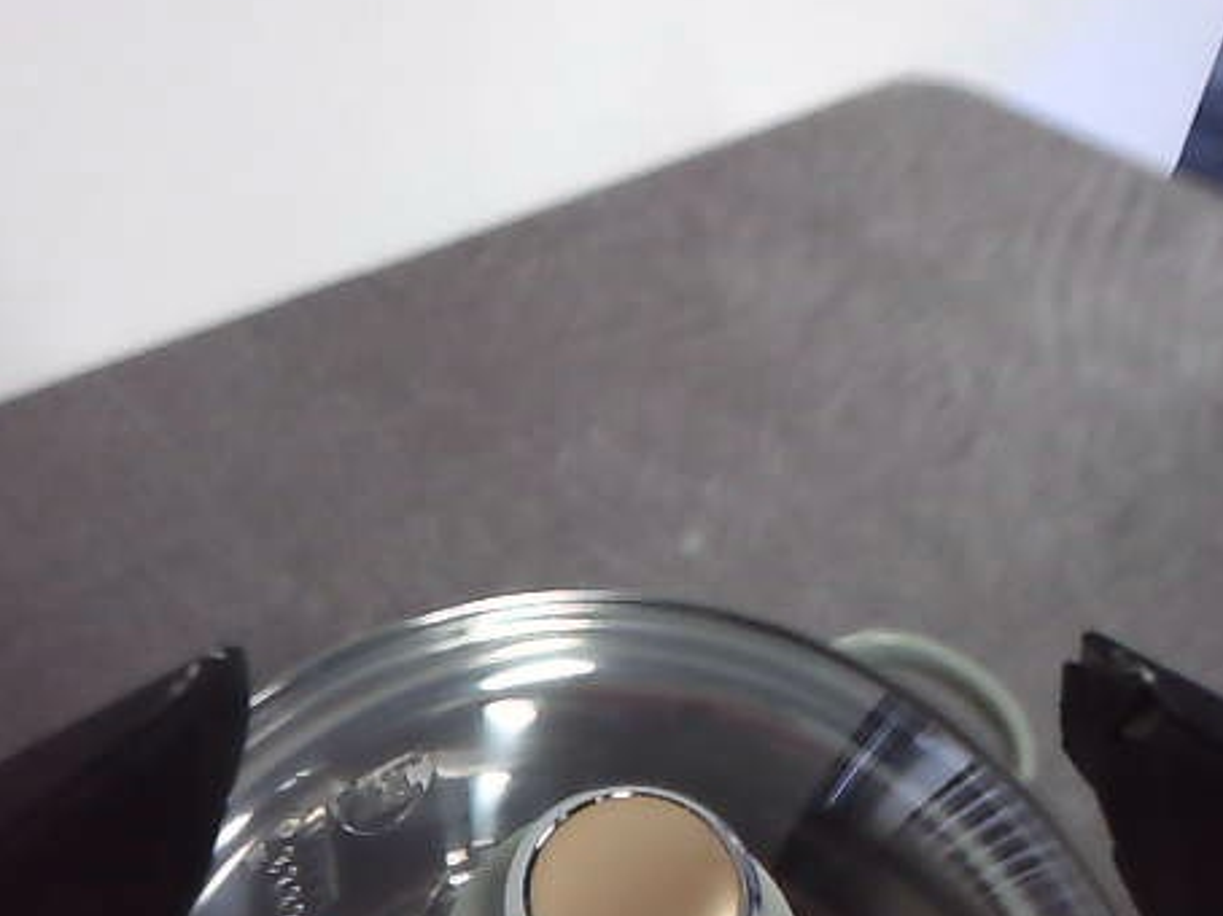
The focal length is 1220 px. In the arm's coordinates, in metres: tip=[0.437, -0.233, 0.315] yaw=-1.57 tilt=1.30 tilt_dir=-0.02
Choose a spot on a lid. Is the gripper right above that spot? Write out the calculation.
Lid: at (709, 855)
Spot straight below the gripper: below the image
Error right in the image ≈ 0.016 m
Error up in the image ≈ 0.052 m
Image right, in the arm's axes = (cos(yaw), sin(yaw)) = (cos(-1.57), sin(-1.57)) = (0.001, -1.000)
Image up, in the arm's axes = (-sin(yaw), cos(yaw)) = (1.000, 0.001)
Move = error right · image right + error up · image up = 0.016 · (0.001, -1.000) + 0.052 · (1.000, 0.001) = (0.052, -0.016) m
Target = tip + move = (0.437, -0.233) + (0.052, -0.016) = (0.489, -0.249) m
Distance to move = √(0.052² + (-0.016)²) = 0.054 m
Lined up (within 0.02 m)? 0.054 ≥ 0.02, so no
